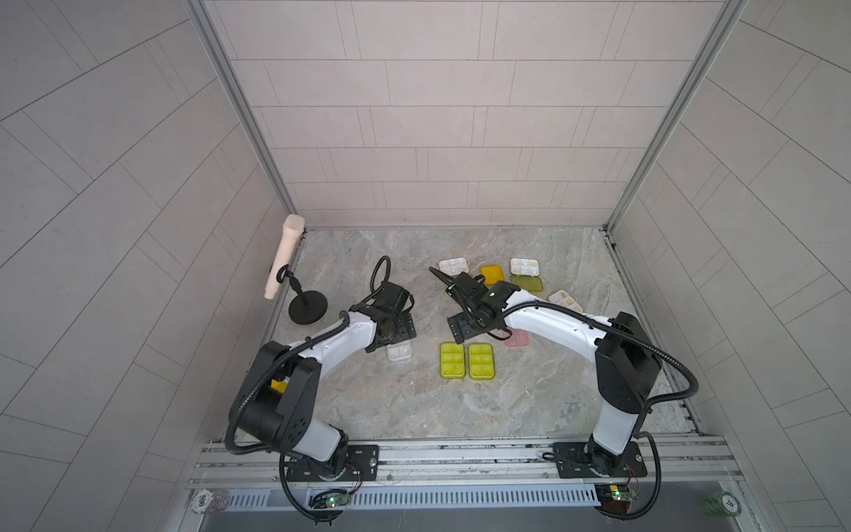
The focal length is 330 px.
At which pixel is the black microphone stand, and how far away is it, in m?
(309, 304), 1.013 m
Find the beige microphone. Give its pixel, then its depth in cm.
(294, 224), 79.4 cm
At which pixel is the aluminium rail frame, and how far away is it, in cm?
(404, 464), 74.3 cm
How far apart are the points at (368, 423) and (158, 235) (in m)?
0.61
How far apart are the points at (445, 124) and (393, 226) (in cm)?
44.8
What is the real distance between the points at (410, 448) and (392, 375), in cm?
17.9
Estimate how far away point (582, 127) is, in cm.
97.1
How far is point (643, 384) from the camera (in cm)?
46.2
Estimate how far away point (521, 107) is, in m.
0.92
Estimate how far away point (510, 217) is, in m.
1.24
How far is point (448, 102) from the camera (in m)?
0.92
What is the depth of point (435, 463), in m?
0.75
